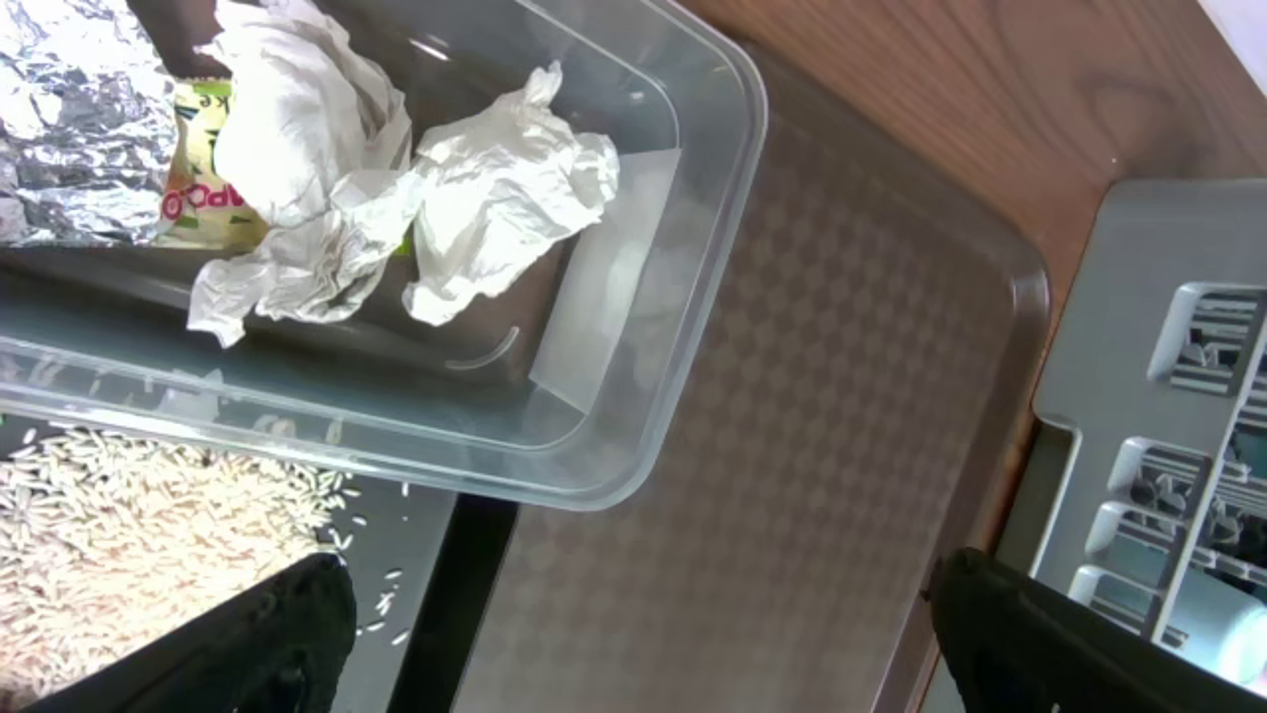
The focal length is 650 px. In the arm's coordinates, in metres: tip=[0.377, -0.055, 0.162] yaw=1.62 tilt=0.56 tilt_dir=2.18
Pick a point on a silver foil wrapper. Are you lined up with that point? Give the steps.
Silver foil wrapper: at (86, 82)
Going straight down, the gripper lands at: (473, 428)
Offset right in the picture ≈ -0.088 m
Offset up in the picture ≈ 0.092 m
Picture right, in the arm's axes = (cos(yaw), sin(yaw)) = (cos(1.62), sin(1.62)) = (-0.049, 0.999)
Picture up, in the arm's axes = (-sin(yaw), cos(yaw)) = (-0.999, -0.049)
Move = offset right · picture right + offset up · picture up = -0.088 · (-0.049, 0.999) + 0.092 · (-0.999, -0.049) = (-0.088, -0.092) m
Target = tip + move = (0.377, -0.055) + (-0.088, -0.092) = (0.289, -0.147) m
Length of the move = √((-0.088)² + (-0.092)²) = 0.127 m
Lined up (within 0.02 m)? 0.127 ≥ 0.02, so no
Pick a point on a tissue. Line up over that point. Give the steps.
Tissue: at (517, 175)
Going straight down, the gripper lands at: (473, 428)
Offset right in the picture ≈ 0.017 m
Offset up in the picture ≈ 0.070 m
Picture right, in the arm's axes = (cos(yaw), sin(yaw)) = (cos(1.62), sin(1.62)) = (-0.049, 0.999)
Picture up, in the arm's axes = (-sin(yaw), cos(yaw)) = (-0.999, -0.049)
Move = offset right · picture right + offset up · picture up = 0.017 · (-0.049, 0.999) + 0.070 · (-0.999, -0.049) = (-0.071, 0.014) m
Target = tip + move = (0.377, -0.055) + (-0.071, 0.014) = (0.306, -0.041) m
Length of the move = √((-0.071)² + 0.014²) = 0.072 m
Lined up to begin with (within 0.02 m)? 0.072 ≥ 0.02, so no
